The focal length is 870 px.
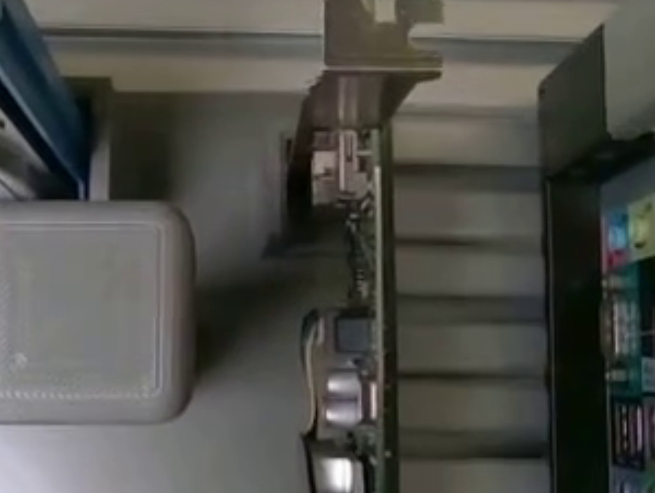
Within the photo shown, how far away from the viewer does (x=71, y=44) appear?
0.854 ft

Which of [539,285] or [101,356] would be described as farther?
[539,285]

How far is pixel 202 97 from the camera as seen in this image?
0.258 m

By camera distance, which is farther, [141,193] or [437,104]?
[437,104]

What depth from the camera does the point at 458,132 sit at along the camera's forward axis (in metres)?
0.269

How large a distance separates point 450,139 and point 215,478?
0.404ft

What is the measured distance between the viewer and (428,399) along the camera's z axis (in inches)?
10.09

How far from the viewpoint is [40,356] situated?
0.104 metres

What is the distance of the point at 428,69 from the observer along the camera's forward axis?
0.138 meters

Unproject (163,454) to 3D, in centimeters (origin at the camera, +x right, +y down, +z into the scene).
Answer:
(-4.7, 5.9, 23.9)

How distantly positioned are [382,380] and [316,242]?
82 mm

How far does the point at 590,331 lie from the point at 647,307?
0.024 metres

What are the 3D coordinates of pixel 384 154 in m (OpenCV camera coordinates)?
(0.011, -0.018, 0.175)

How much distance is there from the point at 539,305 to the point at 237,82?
0.371 ft

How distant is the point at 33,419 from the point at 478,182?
187mm

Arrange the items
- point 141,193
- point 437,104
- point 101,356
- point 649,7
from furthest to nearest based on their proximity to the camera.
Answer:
point 437,104, point 141,193, point 649,7, point 101,356

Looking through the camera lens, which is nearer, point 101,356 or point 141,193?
point 101,356

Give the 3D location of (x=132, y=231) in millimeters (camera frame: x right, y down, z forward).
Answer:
(-25, -2, 107)

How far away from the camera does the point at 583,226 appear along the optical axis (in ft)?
0.818

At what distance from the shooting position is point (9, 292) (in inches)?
4.14

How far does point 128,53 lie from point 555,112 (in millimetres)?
127

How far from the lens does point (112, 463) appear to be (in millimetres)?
237

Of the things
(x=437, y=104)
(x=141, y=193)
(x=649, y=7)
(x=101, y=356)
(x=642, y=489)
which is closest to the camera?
(x=101, y=356)
